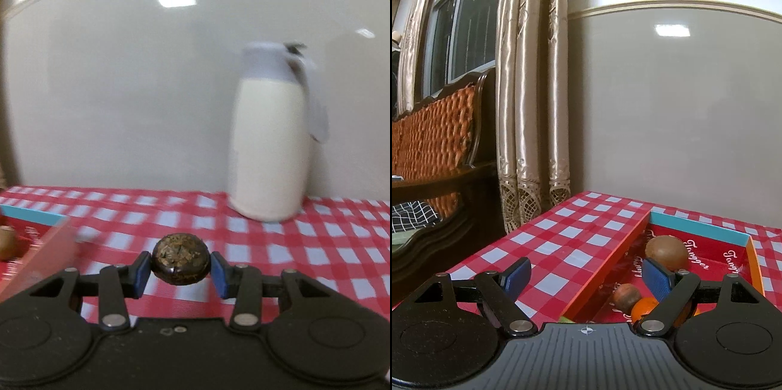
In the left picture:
Could you estimate how far the white jug seen at (271, 135) is from the camera (cm)? No need to be exact. 28 cm.
I'd like the distance from the camera to the dark round fruit seen at (181, 262). Report lengths in cm. No need to be exact. 12 cm.
Need to know how much deeper the spot at (336, 70) is than the red tray seen at (45, 249). Report lengths in cm. No need to be exact. 13 cm.
How far into the scene is the red checked cloth seen at (322, 255), counting from the camera (cm)? No need to be exact. 26 cm.
What's the camera depth reading for the spot at (100, 59) (cm)? No need to be exact. 38 cm.
Along the viewing direction, how far away is the large brown fruit seen at (0, 242) (cm)? No need to be exact. 21 cm.
Check whether the distance from the camera to the spot at (53, 230) exceeds 13 cm. Yes.
depth check: the spot at (166, 254) vs the spot at (119, 70), which is farther The spot at (119, 70).
